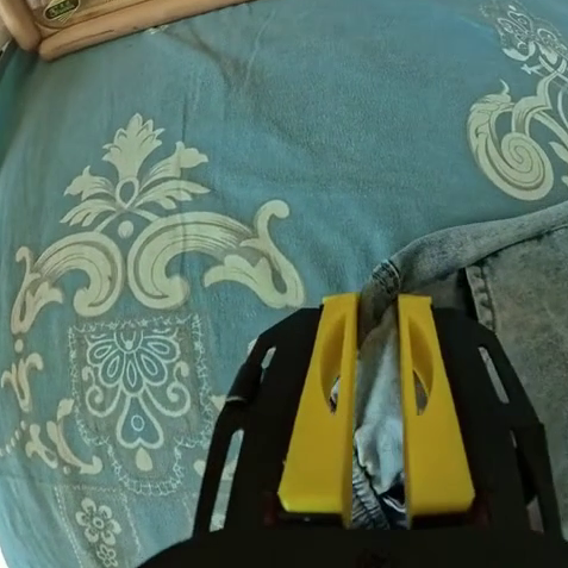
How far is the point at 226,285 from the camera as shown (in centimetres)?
24.5

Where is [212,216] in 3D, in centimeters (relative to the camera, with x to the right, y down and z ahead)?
(-5.6, -5.2, 25.9)

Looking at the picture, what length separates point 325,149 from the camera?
25.5 cm

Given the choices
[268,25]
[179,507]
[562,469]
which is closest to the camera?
[562,469]

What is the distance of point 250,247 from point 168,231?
0.071 metres

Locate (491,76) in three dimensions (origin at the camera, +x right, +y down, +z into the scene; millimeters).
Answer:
(183, -208, 248)

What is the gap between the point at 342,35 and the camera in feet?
0.931

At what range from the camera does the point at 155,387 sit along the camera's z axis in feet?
0.779

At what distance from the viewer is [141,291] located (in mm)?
256

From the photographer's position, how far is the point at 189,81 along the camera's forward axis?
298 mm

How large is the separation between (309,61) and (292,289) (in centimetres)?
21.7

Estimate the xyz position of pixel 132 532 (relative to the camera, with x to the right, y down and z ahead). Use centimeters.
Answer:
(-13.5, 18.9, 21.5)

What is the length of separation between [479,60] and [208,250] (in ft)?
1.017

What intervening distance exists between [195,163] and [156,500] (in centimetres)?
26.3

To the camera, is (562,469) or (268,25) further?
(268,25)

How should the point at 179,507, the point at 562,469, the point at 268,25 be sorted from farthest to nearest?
the point at 268,25, the point at 179,507, the point at 562,469

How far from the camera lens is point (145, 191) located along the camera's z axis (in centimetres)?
27.6

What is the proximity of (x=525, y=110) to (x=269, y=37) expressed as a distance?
0.856ft

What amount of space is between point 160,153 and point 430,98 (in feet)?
0.783

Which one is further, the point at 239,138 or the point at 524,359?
the point at 239,138

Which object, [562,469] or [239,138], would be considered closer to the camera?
[562,469]

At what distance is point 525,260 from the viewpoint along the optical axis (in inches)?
8.37

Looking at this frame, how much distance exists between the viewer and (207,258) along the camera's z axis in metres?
0.252
